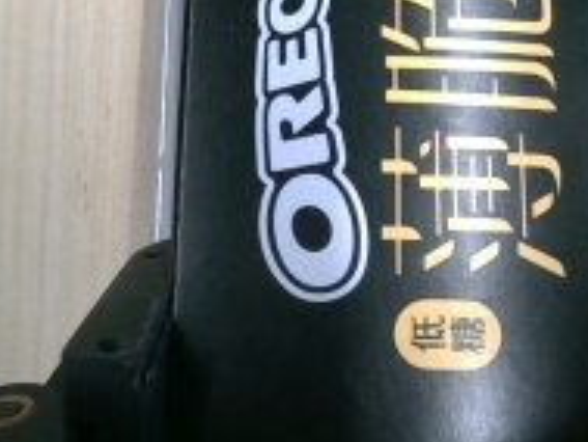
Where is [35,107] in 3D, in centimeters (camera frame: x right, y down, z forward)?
(-6.5, -2.9, 17.6)

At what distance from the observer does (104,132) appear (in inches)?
6.83

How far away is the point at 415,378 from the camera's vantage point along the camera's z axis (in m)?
0.067

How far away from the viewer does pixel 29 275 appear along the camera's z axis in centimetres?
17.4

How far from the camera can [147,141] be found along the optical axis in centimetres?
17.2

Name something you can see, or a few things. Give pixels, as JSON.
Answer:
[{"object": "oreo box", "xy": [396, 244]}]

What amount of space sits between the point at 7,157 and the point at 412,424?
143mm

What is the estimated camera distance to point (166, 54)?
0.566ft

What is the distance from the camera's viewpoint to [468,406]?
67 millimetres

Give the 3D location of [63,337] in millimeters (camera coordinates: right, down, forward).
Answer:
(-58, 30, 172)

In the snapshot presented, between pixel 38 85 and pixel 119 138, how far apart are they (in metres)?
0.025

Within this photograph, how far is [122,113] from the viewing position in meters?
0.173

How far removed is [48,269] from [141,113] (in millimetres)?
46

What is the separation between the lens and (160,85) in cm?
17.2
